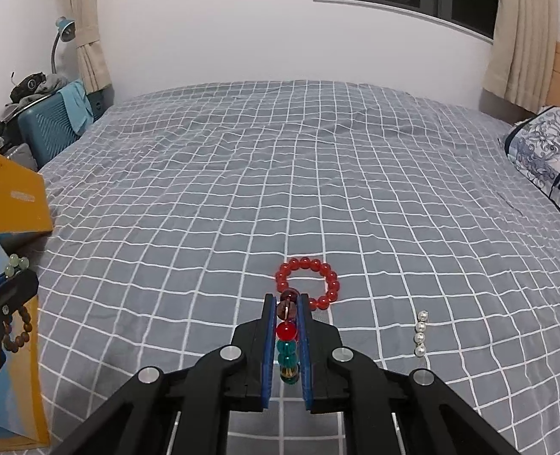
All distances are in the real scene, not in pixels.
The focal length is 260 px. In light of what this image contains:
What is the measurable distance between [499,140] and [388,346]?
3.021 feet

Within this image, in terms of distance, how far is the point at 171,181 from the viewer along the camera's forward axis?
1.662ft

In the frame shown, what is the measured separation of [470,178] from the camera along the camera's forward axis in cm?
51.6

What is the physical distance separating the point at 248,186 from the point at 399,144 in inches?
17.52

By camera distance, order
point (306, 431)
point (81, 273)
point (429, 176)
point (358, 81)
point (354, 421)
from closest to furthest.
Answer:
point (354, 421), point (306, 431), point (81, 273), point (429, 176), point (358, 81)

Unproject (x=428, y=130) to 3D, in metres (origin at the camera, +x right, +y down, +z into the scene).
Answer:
(0.465, -0.311, 0.694)

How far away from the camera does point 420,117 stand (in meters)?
0.734

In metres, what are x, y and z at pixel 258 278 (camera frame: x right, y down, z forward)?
(-0.025, 0.059, 0.300)

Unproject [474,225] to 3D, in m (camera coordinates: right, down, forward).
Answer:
(0.343, -0.007, 0.373)

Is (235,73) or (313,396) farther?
(235,73)

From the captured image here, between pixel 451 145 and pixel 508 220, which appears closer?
pixel 508 220

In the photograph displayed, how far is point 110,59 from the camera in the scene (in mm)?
861

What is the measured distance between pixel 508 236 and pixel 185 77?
1.213 m

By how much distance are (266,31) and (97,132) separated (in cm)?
75.1

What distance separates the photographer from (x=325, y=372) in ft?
0.235

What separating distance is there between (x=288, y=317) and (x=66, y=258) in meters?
0.412

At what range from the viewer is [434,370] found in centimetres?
19.9

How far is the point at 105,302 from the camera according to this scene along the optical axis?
264 millimetres

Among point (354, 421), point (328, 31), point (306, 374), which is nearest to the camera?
point (354, 421)

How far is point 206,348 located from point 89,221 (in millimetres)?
359

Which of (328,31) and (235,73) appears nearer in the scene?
(328,31)

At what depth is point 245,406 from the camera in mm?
63

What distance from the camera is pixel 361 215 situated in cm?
40.3
